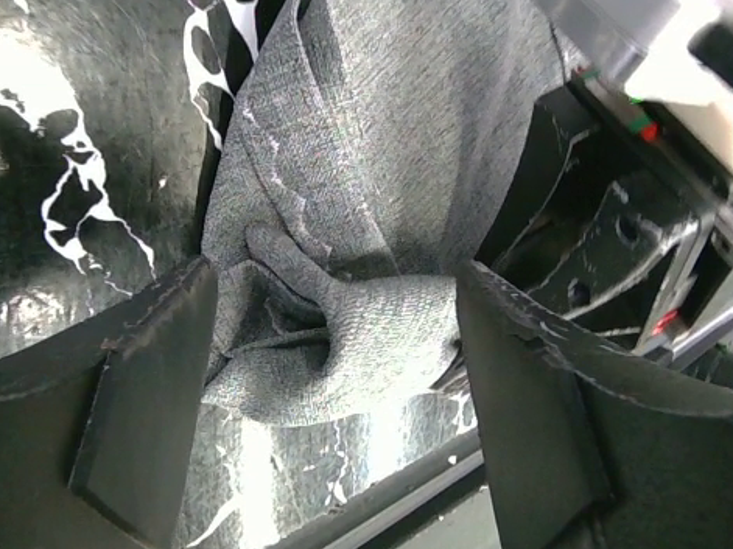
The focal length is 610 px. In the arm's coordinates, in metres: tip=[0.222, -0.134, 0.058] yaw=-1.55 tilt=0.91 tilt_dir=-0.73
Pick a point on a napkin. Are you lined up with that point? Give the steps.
Napkin: pixel (346, 332)
Spot straight below the gripper: (236, 227)
Error right in the image ≈ 0.019 m
Error up in the image ≈ -0.029 m
Image right, in the arm's axes = (cos(yaw), sin(yaw)) = (cos(-1.55), sin(-1.55)) = (0.021, -1.000)
Image up, in the arm's axes = (-sin(yaw), cos(yaw)) = (1.000, 0.021)
Move = error right × image right + error up × image up = 0.019 × (0.021, -1.000) + (-0.029) × (1.000, 0.021) = (-0.029, -0.020) m
Goal = tip + move = (0.222, -0.134) + (-0.029, -0.020) = (0.193, -0.154) m
Distance to move = √((-0.029)² + (-0.020)²) = 0.035 m
Lined up (within 0.02 m)? 0.035 ≥ 0.02, so no
